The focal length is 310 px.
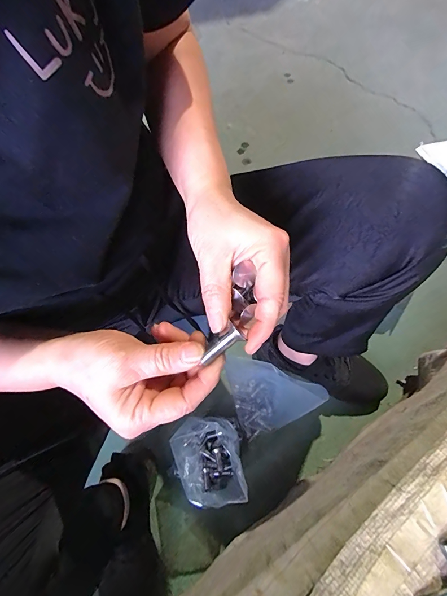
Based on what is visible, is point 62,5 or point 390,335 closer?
point 62,5

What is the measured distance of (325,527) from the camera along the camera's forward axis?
11.68 inches

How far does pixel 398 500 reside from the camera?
0.27 meters

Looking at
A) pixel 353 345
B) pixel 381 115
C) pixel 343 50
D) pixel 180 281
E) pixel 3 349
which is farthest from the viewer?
pixel 343 50

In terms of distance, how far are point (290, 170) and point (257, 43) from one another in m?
1.03

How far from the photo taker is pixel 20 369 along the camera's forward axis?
22.3 centimetres

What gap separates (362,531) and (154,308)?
302 millimetres

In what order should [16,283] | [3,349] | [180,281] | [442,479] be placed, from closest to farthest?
[16,283] < [3,349] < [442,479] < [180,281]

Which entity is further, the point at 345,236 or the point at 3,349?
the point at 345,236

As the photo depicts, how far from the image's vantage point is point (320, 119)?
901 mm

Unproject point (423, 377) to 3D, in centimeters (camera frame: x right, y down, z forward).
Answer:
(35.5, 14.1, 56.0)

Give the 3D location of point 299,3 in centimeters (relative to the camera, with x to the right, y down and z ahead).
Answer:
(28.8, -111.8, 119.3)

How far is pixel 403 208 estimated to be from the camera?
0.826ft

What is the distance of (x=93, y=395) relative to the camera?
0.671 feet

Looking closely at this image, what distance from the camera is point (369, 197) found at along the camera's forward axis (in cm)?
26.2

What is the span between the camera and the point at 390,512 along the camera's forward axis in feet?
0.88

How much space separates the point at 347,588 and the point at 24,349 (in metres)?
0.31

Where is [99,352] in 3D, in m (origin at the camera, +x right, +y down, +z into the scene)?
(-0.081, 0.036, 0.206)

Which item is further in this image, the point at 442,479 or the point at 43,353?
the point at 442,479

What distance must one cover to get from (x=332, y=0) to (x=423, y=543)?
1613 millimetres

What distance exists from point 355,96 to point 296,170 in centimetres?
84.4

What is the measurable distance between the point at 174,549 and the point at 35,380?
0.48 metres

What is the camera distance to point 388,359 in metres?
0.64
